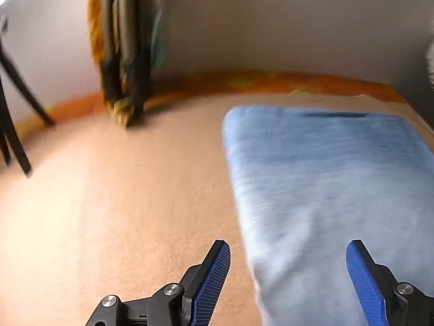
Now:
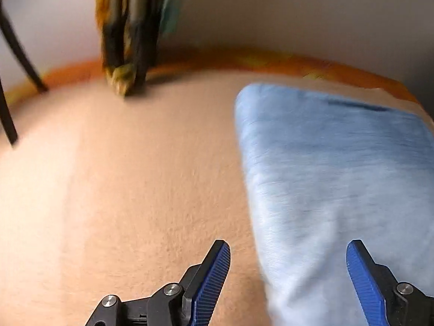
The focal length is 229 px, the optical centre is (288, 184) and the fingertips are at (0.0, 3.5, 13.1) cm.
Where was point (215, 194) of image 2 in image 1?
[210, 207]
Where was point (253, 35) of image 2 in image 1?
[239, 59]
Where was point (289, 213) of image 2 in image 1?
[269, 217]
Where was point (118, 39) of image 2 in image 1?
[115, 75]
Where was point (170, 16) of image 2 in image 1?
[159, 49]
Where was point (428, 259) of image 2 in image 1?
[410, 251]
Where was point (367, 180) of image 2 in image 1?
[344, 182]
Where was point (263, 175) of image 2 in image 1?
[246, 186]
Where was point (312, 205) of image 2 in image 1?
[290, 209]
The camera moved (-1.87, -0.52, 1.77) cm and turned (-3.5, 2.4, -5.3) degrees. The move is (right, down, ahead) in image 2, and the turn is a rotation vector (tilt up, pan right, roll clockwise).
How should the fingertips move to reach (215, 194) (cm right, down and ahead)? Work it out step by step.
Same point in image 1: (210, 207)
Lens distortion: small
Corrected for the turn = (210, 207) rotated by (3.5, -2.4, 5.3) degrees = (198, 185)
Shift in x = 198 − 215 = -17 px
Pixels from centre = 198 − 288 = -90 px
Depth = (focal length × move right − pixels from centre × move ahead) ÷ shift = (229 × (-1.87) − (-90) × 1.77) ÷ (-17) = (-428.23 − (-159.3)) ÷ (-17) = -268.93 ÷ (-17) = 15.8 cm
Right of the camera ≈ -5.2 cm
Down from the camera ≈ 0.7 cm
Offset = (right, down, depth) − fingertips = (-5.2, 0.7, 15.8) − (0.0, 3.5, 13.1) = (-5.2, -2.8, 2.7) cm
Between the fingers? no
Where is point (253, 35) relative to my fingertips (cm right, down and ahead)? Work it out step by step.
Same point in image 1: (239, 59)
Lens distortion: significant, but it mostly cancels in the depth
Corrected for the turn = (239, 59) rotated by (3.5, -2.4, 5.3) degrees = (240, 34)
Shift in x = 240 − 253 = -13 px
Pixels from centre = 240 − 288 = -48 px
Depth = (focal length × move right − pixels from centre × move ahead) ÷ shift = (229 × (-1.87) − (-48) × 1.77) ÷ (-13) = (-428.23 − (-84.96)) ÷ (-13) = -343.27 ÷ (-13) = 26.4 cm
Right of the camera ≈ -4.8 cm
Down from the camera ≈ -20.3 cm
Offset = (right, down, depth) − fingertips = (-4.8, -20.3, 26.4) − (0.0, 3.5, 13.1) = (-4.8, -23.8, 13.3) cm
Between the fingers? no
